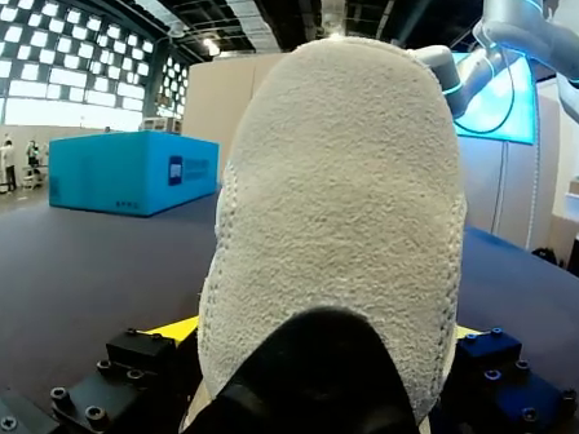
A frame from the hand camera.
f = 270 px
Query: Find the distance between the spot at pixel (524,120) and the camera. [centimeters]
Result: Depth: 121.2 cm.
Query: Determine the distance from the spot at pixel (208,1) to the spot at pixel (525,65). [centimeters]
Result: They're about 555.4 cm apart.
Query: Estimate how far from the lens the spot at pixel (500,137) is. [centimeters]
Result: Its depth is about 133.8 cm.
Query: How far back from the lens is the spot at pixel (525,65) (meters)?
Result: 1.100 m or so.
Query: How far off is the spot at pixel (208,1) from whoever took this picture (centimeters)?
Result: Approximately 410.1 cm.
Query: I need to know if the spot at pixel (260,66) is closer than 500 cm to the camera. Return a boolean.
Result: true
